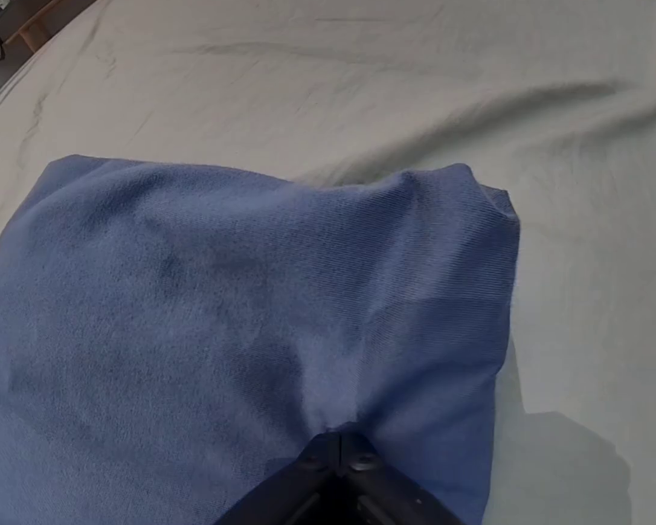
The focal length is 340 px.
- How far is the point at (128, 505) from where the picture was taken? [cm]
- It's roughly 10.1 centimeters from the lens.
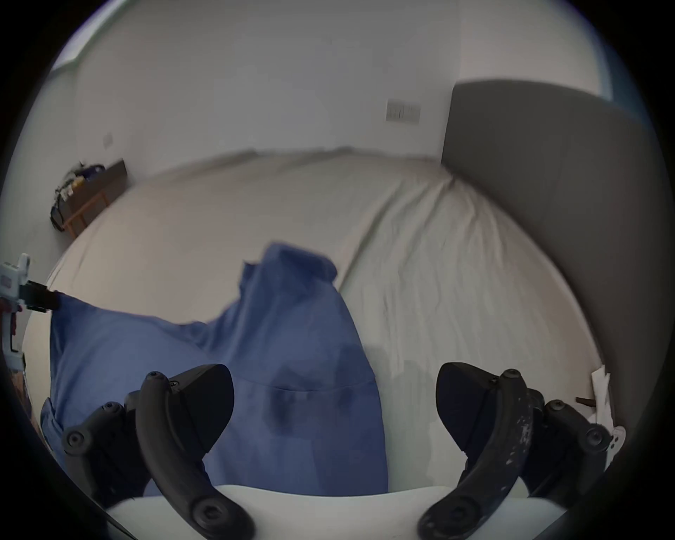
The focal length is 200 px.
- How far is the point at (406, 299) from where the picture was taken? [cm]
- It's roughly 25.2 centimeters from the lens.
